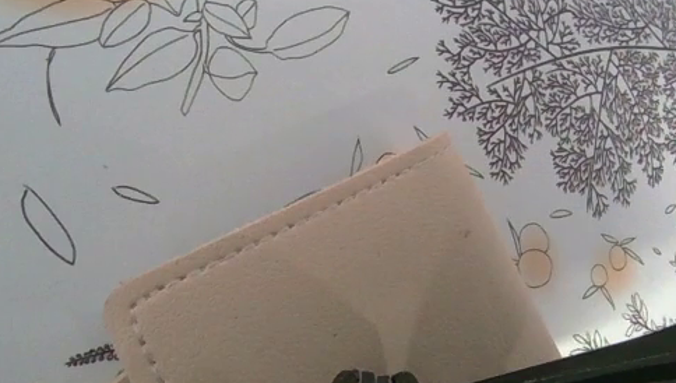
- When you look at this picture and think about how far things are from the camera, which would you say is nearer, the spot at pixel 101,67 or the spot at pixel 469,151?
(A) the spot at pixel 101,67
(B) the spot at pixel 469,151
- A
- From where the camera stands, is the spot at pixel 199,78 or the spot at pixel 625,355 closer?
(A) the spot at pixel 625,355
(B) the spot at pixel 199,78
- A
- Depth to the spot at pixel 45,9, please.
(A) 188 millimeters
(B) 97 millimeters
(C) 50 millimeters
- B
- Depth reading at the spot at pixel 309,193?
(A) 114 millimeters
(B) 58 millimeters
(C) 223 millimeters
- A
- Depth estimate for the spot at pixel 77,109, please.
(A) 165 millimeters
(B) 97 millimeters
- B
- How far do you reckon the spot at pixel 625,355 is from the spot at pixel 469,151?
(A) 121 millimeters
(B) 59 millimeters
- B
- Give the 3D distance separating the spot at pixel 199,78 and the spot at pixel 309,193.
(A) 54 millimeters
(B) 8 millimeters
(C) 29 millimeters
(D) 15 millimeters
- C
